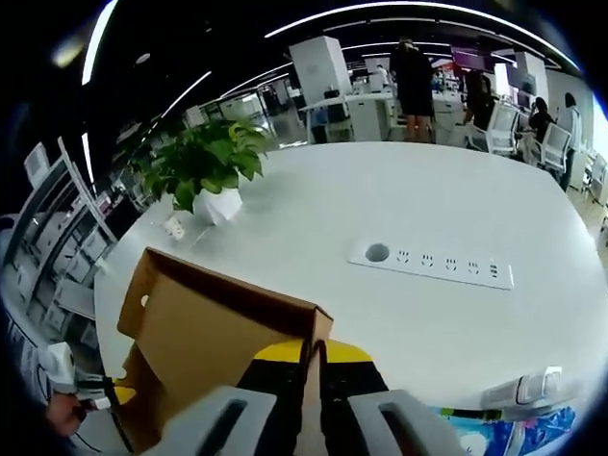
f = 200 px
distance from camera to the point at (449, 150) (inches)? approx. 22.1 inches
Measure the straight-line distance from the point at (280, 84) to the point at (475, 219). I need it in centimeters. approx. 585.3 centimeters
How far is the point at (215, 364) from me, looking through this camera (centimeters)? approx. 14.4 centimeters
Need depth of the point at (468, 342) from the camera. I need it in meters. approx. 0.162 meters
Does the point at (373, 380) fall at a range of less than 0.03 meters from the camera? no
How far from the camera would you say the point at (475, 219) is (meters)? approx. 0.305 meters
